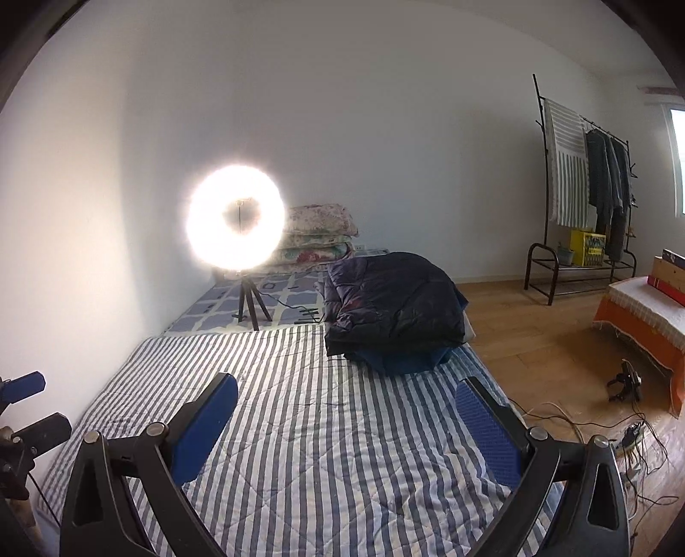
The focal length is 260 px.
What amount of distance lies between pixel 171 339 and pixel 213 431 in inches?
31.51

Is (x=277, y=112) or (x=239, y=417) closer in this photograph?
(x=239, y=417)

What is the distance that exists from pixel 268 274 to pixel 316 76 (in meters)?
1.431

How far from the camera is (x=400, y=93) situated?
144.1 cm

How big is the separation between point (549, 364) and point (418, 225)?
50.40 inches

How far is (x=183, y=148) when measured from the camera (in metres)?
1.029

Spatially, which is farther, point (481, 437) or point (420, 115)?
point (420, 115)

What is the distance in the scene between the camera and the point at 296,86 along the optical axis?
1.390 meters

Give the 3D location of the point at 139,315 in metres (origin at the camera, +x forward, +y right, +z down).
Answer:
(0.711, -0.697, 0.072)

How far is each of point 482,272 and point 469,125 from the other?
1199 millimetres

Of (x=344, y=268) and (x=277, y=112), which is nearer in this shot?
(x=344, y=268)

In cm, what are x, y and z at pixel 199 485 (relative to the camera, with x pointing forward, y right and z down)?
(28.1, -21.9, 29.3)

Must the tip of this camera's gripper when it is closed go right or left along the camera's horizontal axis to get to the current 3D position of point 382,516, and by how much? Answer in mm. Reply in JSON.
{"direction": "right", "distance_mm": 53}

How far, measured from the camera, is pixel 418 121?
1526mm

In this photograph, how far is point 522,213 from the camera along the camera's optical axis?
5.858ft

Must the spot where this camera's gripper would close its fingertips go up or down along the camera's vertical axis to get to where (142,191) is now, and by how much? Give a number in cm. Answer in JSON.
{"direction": "up", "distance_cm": 41.8}

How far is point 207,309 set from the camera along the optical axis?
39.38 inches

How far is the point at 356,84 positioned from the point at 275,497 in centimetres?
208.7

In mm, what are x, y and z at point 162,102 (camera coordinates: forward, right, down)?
(718, -787, -841)

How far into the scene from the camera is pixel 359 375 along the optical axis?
0.566 metres

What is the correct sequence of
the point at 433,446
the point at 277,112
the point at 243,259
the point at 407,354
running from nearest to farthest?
the point at 433,446 < the point at 407,354 < the point at 243,259 < the point at 277,112

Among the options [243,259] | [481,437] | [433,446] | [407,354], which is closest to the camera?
[481,437]

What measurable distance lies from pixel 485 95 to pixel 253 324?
7.535 ft

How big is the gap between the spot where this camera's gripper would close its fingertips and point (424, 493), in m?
0.308

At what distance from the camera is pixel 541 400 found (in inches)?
28.47

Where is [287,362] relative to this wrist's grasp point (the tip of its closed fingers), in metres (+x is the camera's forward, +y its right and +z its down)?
(0.491, -0.133, 0.130)

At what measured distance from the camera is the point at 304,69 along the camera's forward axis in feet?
4.383
